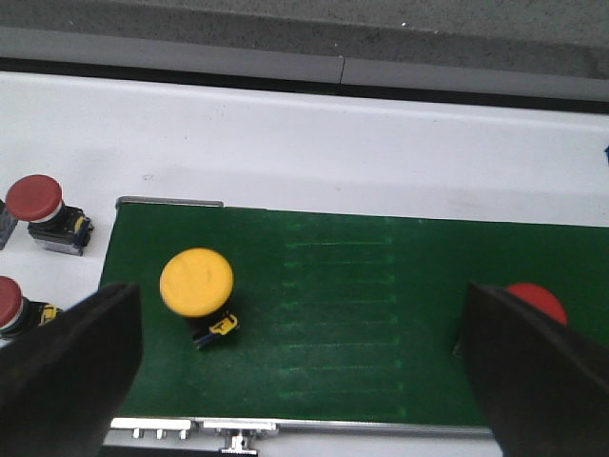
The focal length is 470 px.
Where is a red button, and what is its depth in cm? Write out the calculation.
Position in the image: (32, 199)
Endpoints: (33, 175), (33, 220)
Span in the image = 220 - 175 = 45 px
True span: about 3.4 cm
Distance = focal length * true span / span in the image = 470 * 3.4 / 45 = 35.5 cm
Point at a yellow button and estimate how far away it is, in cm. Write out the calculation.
Position in the image: (197, 276)
Endpoints: (160, 282), (232, 282)
Span in the image = 232 - 160 = 72 px
True span: about 4.0 cm
Distance = focal length * true span / span in the image = 470 * 4.0 / 72 = 26.1 cm
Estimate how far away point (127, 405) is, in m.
0.28
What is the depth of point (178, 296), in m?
0.26
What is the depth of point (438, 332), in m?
0.32
